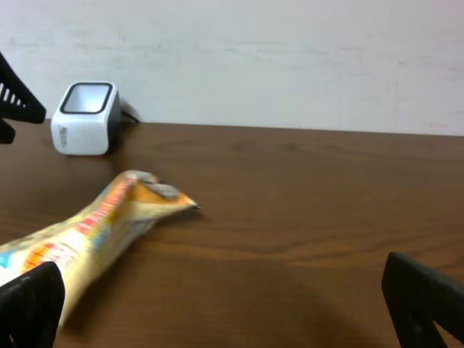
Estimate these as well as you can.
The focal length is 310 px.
[request] To close the sideways distance to the white barcode scanner, should the arm shift left or right as seen by the wrist camera?
[reply] left
[request] Suppose the planner mirrors the frame horizontally. Which side, right or left, holds the white barcode scanner?
[reply] right
[request] Does the yellow snack bag at pixel column 82, row 242 come before or after the image centre in a left-to-right scan?
[reply] before
